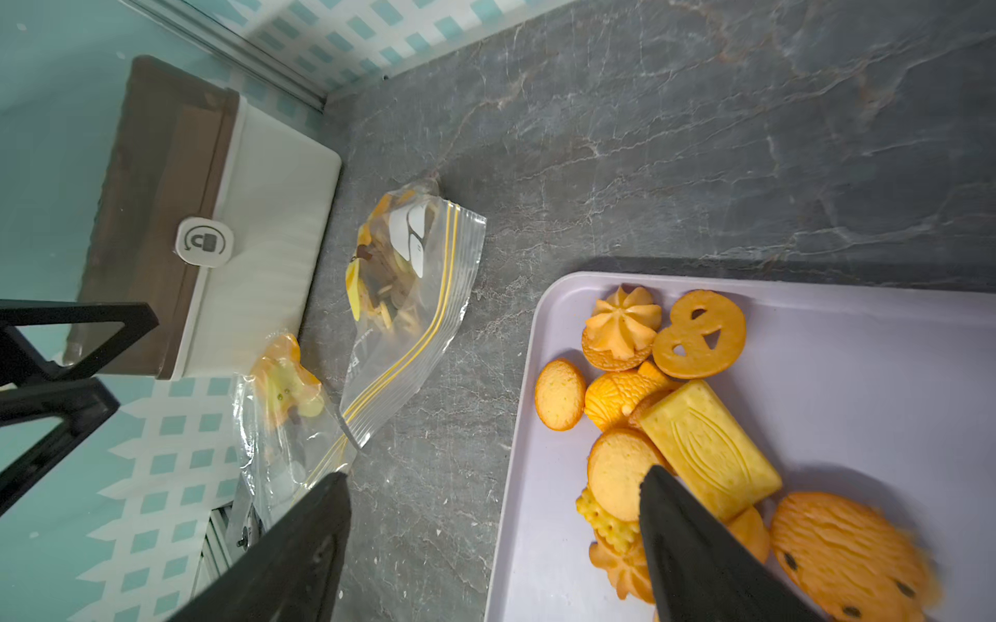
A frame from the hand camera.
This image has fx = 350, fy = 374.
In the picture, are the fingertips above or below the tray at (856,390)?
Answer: Below
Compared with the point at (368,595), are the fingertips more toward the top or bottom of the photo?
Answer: Top
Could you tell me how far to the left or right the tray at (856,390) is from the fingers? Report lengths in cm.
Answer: Right by 15.9 cm
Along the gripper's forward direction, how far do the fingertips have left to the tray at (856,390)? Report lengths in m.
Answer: 0.059 m
